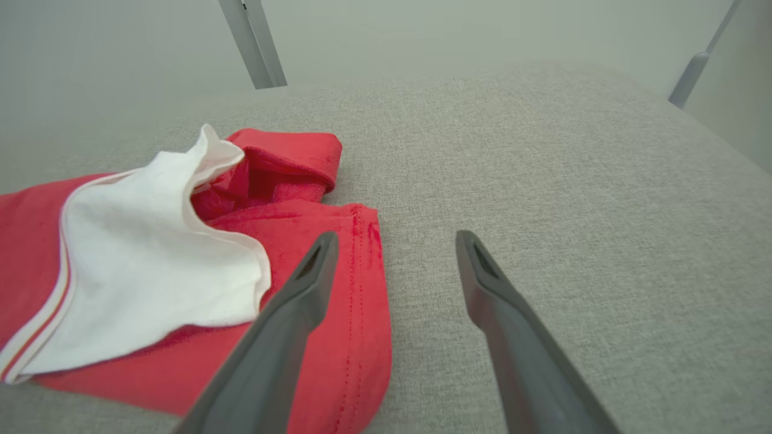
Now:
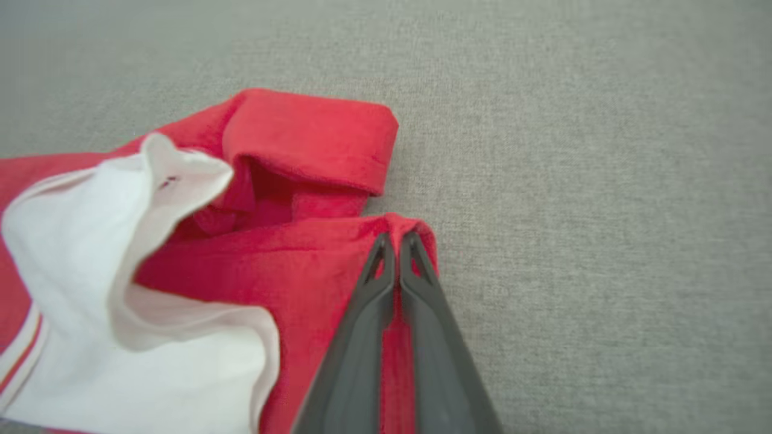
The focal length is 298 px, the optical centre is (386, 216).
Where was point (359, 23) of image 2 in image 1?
[311, 103]
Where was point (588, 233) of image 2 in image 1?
[471, 198]
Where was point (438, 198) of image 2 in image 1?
[373, 191]
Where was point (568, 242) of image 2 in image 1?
[459, 204]
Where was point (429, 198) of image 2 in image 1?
[368, 192]
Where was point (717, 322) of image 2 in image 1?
[558, 233]
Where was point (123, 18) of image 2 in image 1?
[116, 110]
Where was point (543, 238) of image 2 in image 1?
[443, 204]
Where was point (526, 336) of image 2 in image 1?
[439, 257]
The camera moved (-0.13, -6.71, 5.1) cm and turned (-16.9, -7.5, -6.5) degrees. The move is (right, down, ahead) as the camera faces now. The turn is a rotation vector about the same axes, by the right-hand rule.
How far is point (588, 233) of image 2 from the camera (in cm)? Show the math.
Match in image 1: (471, 198)
Lens distortion: small
Without the rotation = (471, 198) rotated by (16.9, 7.5, 6.5) degrees = (529, 116)
Shift in y = 116 − 233 = -117 px
Pixels from centre = 116 − 216 = -100 px
Depth = (focal length × move down − pixels from centre × move ahead) ÷ shift = (298 × (-6.71) − (-100) × 5.1) ÷ (-117) = (-1999.58 − (-510)) ÷ (-117) = -1489.58 ÷ (-117) = 12.7 cm
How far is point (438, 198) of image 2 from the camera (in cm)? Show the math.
Match in image 1: (373, 191)
Lens distortion: small
Without the rotation = (373, 191) rotated by (16.9, 7.5, 6.5) degrees = (421, 98)
Shift in y = 98 − 198 = -100 px
Pixels from centre = 98 − 216 = -118 px
Depth = (focal length × move down − pixels from centre × move ahead) ÷ shift = (298 × (-6.71) − (-118) × 5.1) ÷ (-100) = (-1999.58 − (-601.8)) ÷ (-100) = -1397.78 ÷ (-100) = 14.0 cm
